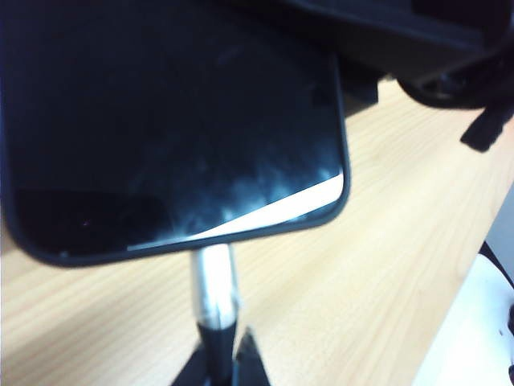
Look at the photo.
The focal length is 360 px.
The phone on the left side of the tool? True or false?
true
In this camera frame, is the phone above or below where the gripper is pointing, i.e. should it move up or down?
up
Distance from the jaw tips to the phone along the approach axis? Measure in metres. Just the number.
0.010
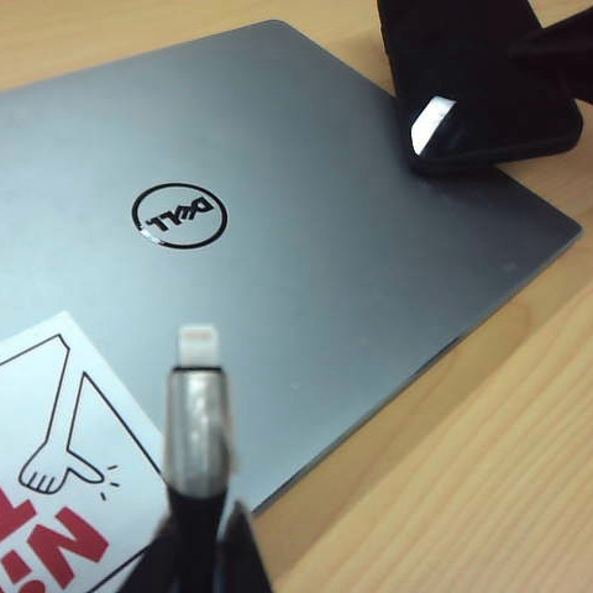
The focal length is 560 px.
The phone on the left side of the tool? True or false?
false
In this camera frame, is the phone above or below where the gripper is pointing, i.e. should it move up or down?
up
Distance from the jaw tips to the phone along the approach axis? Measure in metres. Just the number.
0.237
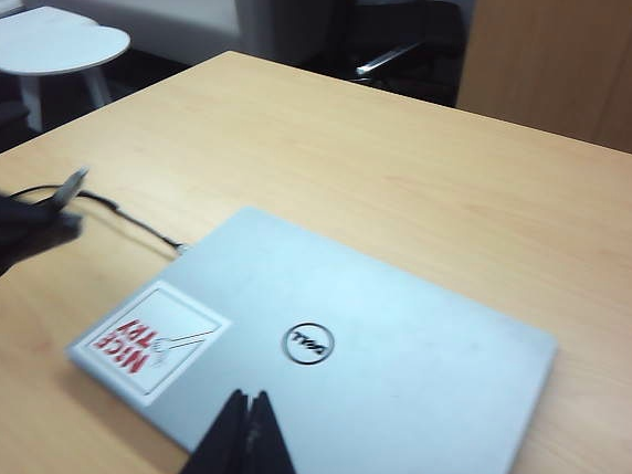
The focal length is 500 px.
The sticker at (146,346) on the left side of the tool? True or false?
true
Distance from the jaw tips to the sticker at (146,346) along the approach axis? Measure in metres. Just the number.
0.225
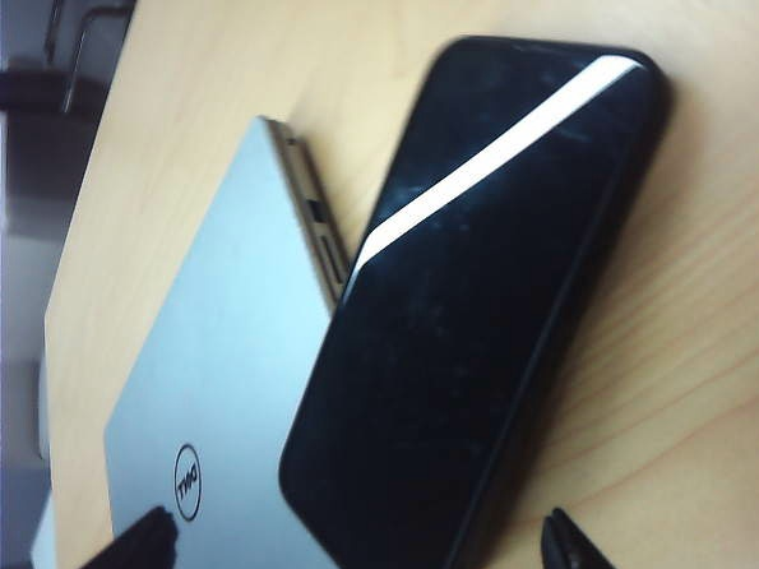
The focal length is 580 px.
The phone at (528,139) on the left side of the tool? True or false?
false
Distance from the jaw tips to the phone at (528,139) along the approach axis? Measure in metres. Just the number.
0.092
